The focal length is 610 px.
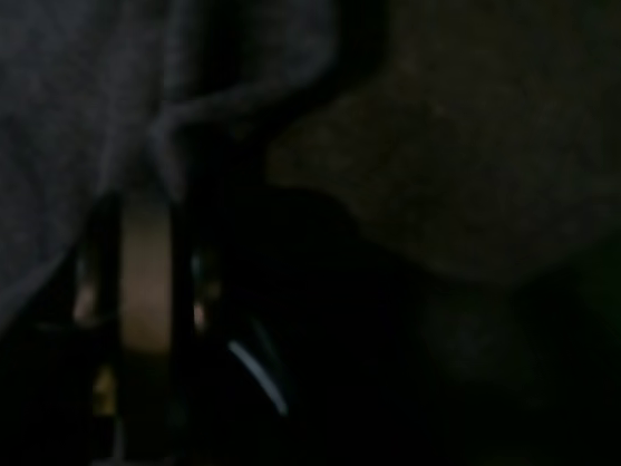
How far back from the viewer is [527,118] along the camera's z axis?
9.1 cm

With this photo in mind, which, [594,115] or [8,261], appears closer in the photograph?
[594,115]

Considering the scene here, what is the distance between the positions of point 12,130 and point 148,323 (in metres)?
0.06

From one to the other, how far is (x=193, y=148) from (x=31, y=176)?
42 mm

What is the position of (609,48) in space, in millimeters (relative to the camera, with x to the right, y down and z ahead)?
(34, -22, 86)

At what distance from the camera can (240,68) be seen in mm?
95

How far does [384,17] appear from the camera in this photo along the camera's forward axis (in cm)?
9.1

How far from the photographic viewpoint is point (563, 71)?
8.8cm

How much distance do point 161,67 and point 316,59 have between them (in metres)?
0.03

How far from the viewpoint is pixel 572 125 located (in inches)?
3.52

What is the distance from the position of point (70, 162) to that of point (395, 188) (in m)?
0.06

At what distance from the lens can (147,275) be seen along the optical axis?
3.29 inches

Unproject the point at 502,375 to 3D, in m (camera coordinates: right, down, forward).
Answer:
(0.028, 0.022, 0.100)

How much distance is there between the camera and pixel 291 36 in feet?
0.31

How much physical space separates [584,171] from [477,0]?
26mm

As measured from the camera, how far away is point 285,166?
9.9 cm

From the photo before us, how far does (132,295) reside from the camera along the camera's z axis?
8.2cm

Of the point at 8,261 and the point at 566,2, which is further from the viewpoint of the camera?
the point at 8,261

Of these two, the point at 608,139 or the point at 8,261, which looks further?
the point at 8,261

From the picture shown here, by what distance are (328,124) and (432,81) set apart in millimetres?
15

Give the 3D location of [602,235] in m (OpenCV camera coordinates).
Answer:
(0.037, 0.001, 0.092)
